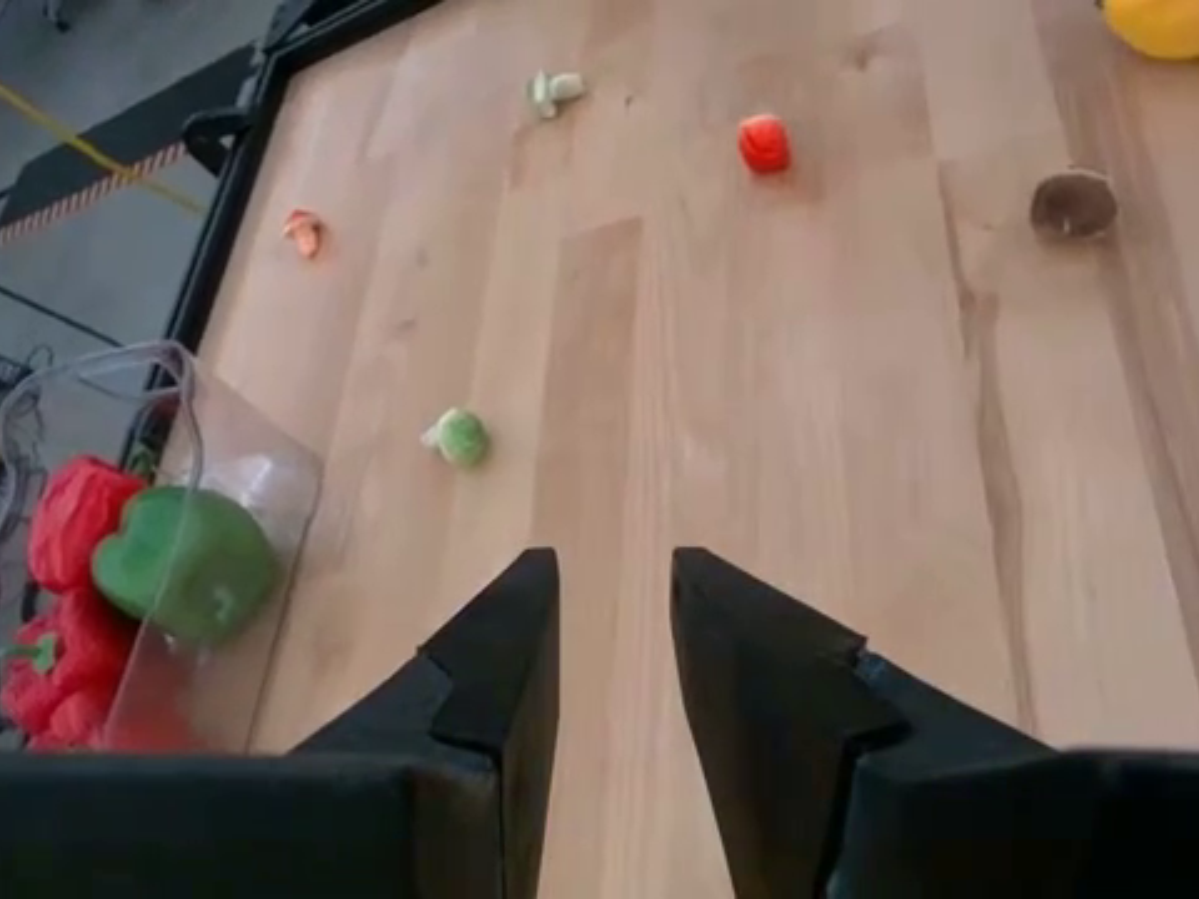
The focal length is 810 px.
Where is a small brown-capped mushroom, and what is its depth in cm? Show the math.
Position in the image: (1072, 201)
Opposite edges: (1074, 171), (1074, 238)
Apparent span = 238 - 171 = 67 px
Real span: about 2.4 cm
Distance from the camera = focal length * real span / apparent span = 810 * 2.4 / 67 = 29.0 cm
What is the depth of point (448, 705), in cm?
6.6
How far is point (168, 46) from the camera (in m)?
3.545
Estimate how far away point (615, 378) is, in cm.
39.1
